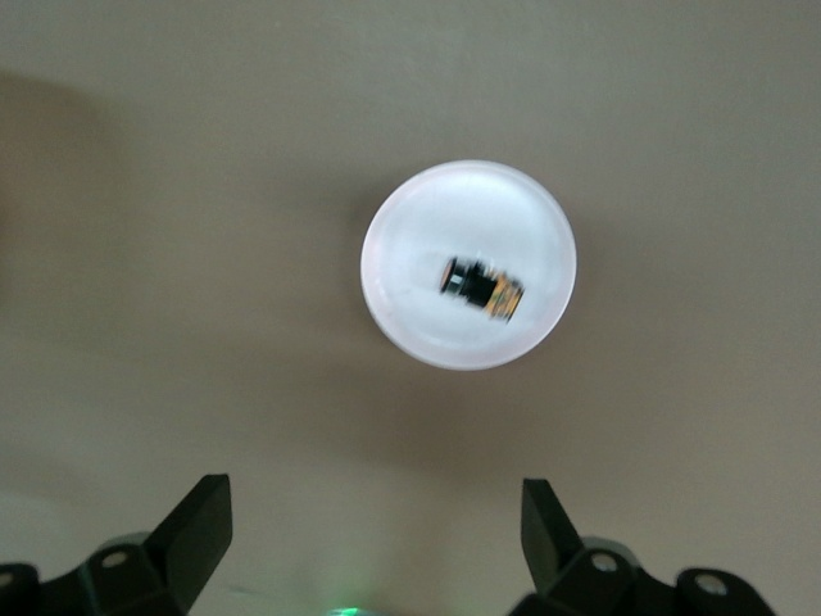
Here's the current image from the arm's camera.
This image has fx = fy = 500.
What would you say the width of the white plate is? (in cm) Return JSON.
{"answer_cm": 18.5}
